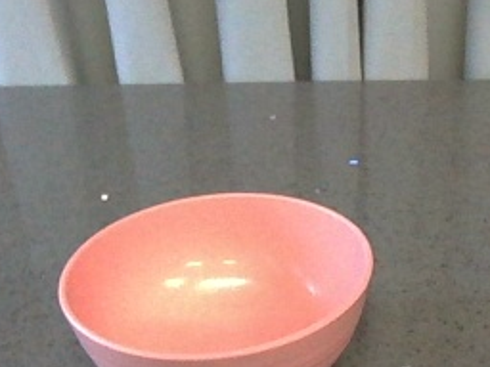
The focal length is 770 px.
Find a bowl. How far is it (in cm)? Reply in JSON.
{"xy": [217, 297], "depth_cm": 39.0}
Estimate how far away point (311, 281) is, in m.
0.382
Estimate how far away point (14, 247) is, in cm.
46.0
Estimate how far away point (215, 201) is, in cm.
39.0
